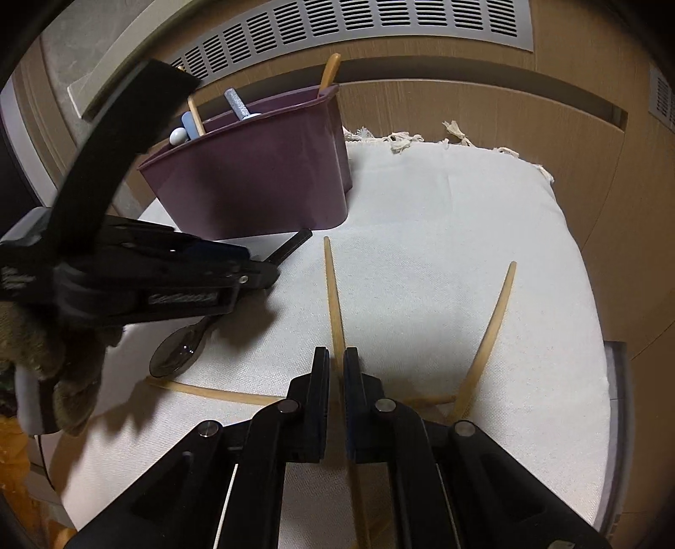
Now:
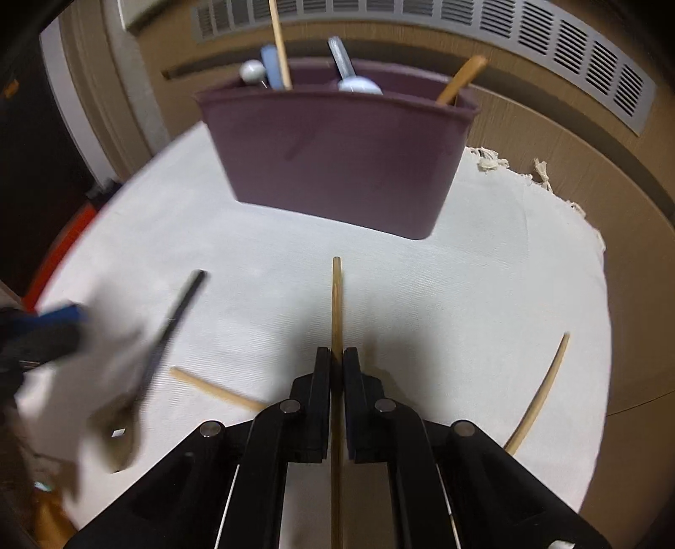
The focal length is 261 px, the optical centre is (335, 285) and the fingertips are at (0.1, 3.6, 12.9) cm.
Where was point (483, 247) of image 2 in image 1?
[401, 216]
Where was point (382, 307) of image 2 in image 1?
[320, 293]
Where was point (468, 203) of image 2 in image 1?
[386, 183]
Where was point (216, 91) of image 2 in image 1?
[152, 158]
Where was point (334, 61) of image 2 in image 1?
[232, 107]
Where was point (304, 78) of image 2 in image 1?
[216, 128]
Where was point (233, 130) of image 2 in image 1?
[169, 184]
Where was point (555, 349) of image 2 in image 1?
[503, 281]
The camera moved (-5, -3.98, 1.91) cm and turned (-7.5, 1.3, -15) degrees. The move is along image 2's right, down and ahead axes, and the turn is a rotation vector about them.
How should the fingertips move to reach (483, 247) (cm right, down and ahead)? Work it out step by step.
Match in image 1: (401, 216)
Lens distortion: too large to triangulate
Depth ≈ 18.4 cm
Right of the camera ≈ 11.9 cm
Down from the camera ≈ -3.1 cm
Offset = (right, down, depth) − fingertips = (11.9, -3.1, 18.4) − (0.1, 3.6, 12.9) = (11.8, -6.7, 5.5) cm
Would closing now pinch that exact spot? no
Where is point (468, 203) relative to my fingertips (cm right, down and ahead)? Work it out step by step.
Match in image 1: (386, 183)
Lens distortion: too large to triangulate
Depth ≈ 20.8 cm
Right of the camera ≈ 12.2 cm
Down from the camera ≈ -7.6 cm
Offset = (right, down, depth) − fingertips = (12.2, -7.6, 20.8) − (0.1, 3.6, 12.9) = (12.1, -11.2, 7.9) cm
Would closing now pinch that exact spot? no
